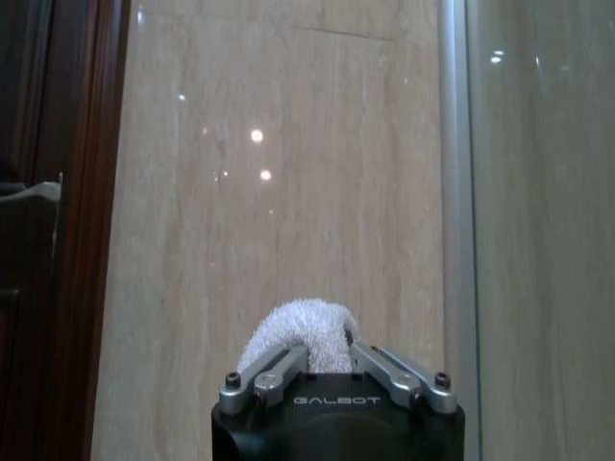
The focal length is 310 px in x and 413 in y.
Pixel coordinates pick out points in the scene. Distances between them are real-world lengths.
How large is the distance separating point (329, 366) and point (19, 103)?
70.5 centimetres

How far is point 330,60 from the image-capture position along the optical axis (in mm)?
520

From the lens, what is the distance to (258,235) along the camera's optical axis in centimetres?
47.2

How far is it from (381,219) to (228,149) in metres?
0.254

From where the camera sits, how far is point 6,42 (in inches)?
21.92

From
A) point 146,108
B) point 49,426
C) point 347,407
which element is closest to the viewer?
point 347,407

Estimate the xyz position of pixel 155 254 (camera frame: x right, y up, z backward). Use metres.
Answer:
(-0.228, -0.021, -0.455)

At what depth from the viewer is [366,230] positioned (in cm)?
49.0

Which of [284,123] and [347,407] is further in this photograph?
[284,123]

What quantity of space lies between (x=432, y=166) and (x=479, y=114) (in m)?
0.102

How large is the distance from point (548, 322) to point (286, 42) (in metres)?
0.541

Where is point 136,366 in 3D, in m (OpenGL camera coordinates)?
(-0.244, -0.138, -0.433)

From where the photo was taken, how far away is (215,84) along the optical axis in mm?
496

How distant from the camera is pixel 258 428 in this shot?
0.115 metres

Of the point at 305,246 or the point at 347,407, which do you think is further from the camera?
the point at 305,246

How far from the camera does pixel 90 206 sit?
0.438 meters

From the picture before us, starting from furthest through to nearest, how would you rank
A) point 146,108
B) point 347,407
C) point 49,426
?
point 146,108
point 49,426
point 347,407

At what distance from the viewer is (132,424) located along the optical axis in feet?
1.390

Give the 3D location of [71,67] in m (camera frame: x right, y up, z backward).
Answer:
(-0.368, 0.194, -0.474)

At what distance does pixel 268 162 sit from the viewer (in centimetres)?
48.8

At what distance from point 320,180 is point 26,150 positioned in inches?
20.85

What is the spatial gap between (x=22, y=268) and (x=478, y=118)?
793 mm

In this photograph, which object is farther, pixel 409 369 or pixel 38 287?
pixel 38 287
